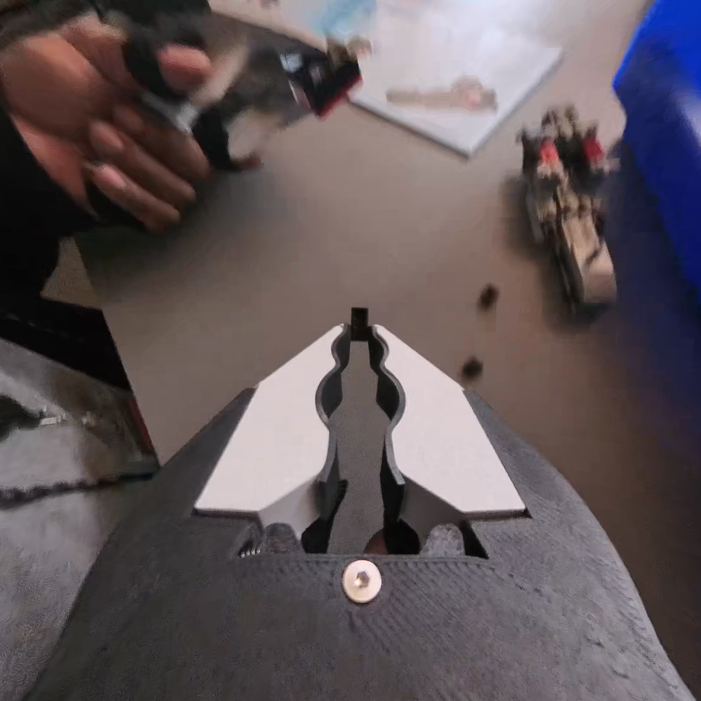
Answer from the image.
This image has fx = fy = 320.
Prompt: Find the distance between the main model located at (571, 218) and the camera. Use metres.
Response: 0.181 metres

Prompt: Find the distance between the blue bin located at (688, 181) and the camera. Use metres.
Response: 0.150 metres

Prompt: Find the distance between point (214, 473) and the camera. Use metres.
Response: 0.071 metres

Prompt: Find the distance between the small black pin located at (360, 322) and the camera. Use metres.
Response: 0.150 metres

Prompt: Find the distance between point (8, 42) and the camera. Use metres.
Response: 1.524 metres

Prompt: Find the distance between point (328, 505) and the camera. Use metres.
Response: 0.075 metres

